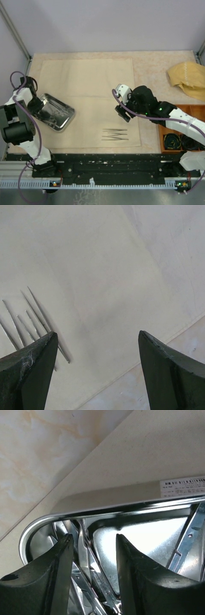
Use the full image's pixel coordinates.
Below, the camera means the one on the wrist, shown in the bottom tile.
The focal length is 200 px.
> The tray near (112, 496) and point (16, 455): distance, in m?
0.074
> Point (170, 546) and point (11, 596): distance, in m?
0.143
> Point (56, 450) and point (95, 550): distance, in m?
0.084
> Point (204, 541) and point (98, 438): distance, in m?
0.113
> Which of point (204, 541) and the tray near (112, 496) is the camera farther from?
point (204, 541)
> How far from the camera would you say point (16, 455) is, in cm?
14.0
